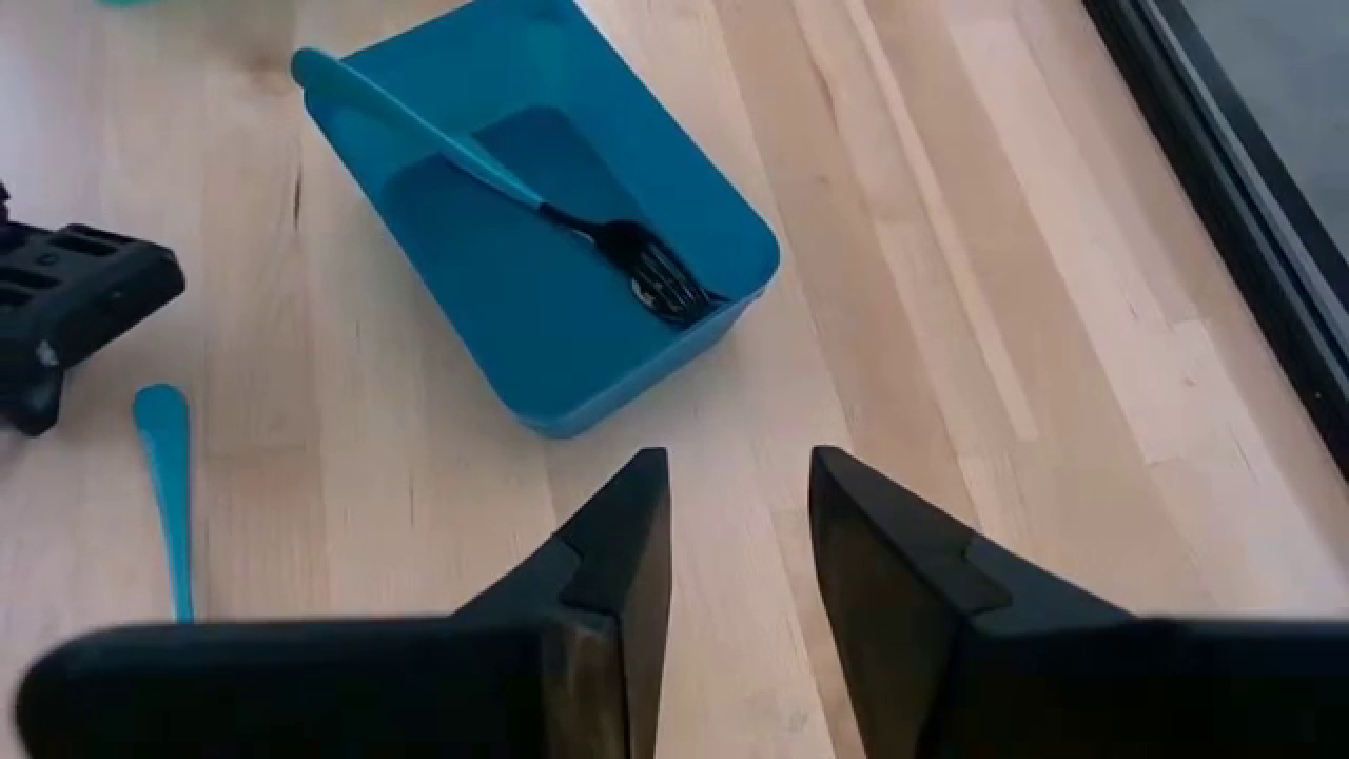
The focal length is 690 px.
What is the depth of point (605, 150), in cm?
35.0
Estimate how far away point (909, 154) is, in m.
0.380
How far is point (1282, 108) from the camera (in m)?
1.597
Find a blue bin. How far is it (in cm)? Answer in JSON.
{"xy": [502, 70], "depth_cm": 34.0}
